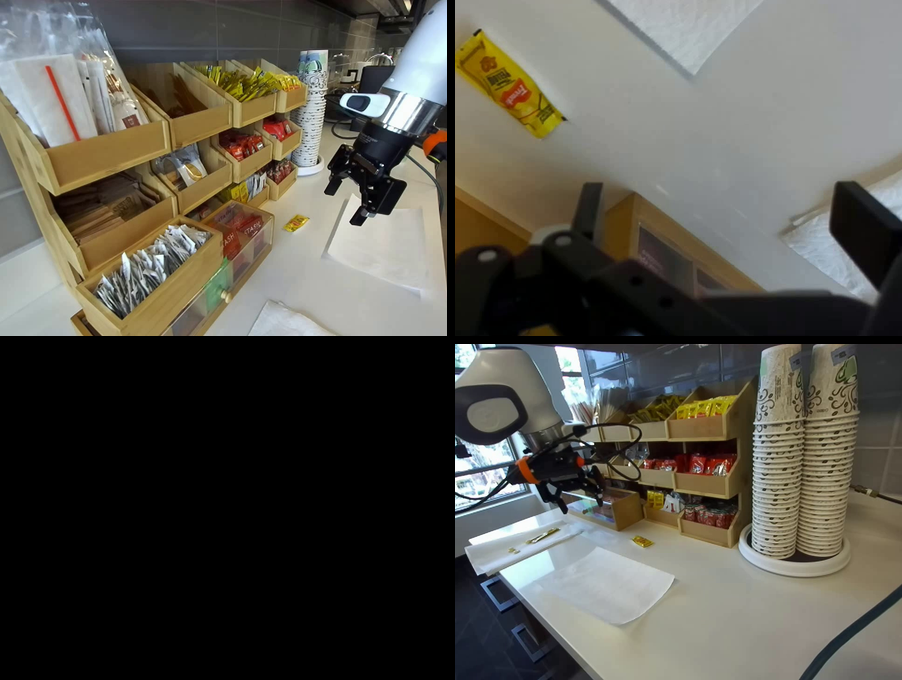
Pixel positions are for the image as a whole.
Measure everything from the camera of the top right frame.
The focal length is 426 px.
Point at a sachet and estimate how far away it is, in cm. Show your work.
Pixel: (507, 84)
Edge pixels: (463, 44), (551, 131)
Apparent size = √((551 - 463)² + (131 - 44)²) = 124 px
Real size ≈ 7.8 cm
Depth = focal length · real size / apparent size = 426 · 7.8 / 124 = 26.8 cm
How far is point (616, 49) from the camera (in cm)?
26.2
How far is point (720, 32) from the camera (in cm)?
24.8
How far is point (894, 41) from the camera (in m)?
0.249
